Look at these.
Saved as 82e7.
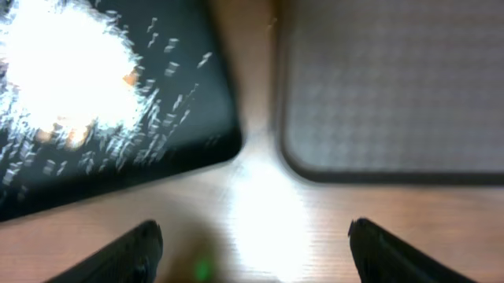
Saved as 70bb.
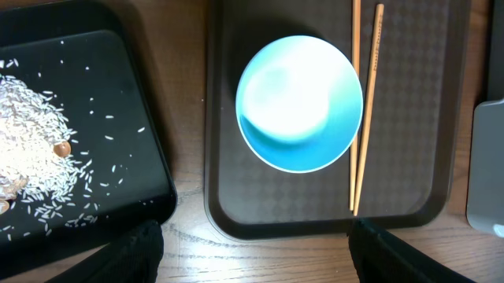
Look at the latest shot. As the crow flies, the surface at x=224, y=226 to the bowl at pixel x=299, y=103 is 149 mm.
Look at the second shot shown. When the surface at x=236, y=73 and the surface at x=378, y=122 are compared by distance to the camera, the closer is the surface at x=236, y=73.
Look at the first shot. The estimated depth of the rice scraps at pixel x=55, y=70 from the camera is 212 mm.
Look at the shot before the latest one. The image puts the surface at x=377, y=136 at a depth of 241 mm.
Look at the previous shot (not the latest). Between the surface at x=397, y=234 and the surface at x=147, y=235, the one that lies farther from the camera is the surface at x=397, y=234.
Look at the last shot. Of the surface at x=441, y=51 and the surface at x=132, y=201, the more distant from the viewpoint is the surface at x=441, y=51.
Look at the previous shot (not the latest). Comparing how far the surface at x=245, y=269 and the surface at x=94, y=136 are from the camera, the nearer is the surface at x=94, y=136.
